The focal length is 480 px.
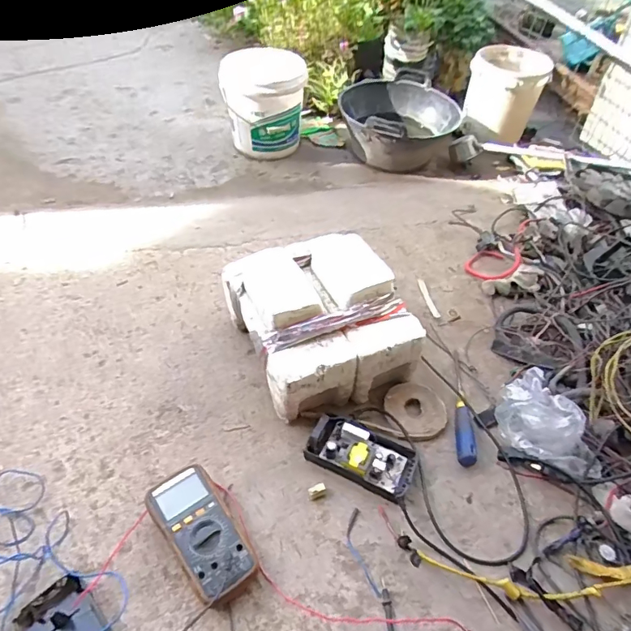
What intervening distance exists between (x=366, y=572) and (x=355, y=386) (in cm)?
28.3

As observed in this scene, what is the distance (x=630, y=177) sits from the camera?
1.143m

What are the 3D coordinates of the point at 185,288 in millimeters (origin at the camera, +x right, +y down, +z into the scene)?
(-285, -59, 1049)

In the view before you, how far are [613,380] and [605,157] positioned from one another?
845mm

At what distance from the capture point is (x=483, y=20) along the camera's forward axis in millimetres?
1501

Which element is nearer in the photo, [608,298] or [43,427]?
[43,427]

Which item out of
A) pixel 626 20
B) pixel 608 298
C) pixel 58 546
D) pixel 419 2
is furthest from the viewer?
pixel 419 2

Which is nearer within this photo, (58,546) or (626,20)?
(58,546)

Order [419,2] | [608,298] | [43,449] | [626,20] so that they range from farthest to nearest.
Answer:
[419,2] > [626,20] > [608,298] > [43,449]

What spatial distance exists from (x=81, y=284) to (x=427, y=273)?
0.773 m

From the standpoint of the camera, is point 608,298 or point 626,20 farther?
point 626,20

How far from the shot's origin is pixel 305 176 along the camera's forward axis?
1.471m

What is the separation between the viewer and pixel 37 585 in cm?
64.0

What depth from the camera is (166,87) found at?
67.65 inches

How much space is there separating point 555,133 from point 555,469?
1.144 m

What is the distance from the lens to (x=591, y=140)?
136.8cm

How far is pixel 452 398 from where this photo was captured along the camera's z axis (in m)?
0.883

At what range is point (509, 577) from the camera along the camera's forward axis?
0.670m

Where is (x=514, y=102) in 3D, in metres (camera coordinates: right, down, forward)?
(0.590, -0.631, 1.422)

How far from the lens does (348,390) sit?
2.695 ft

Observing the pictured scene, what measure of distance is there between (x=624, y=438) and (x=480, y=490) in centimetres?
25.6

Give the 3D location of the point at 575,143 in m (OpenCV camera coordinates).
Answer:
(0.780, -0.514, 1.439)

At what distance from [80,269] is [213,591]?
745 millimetres
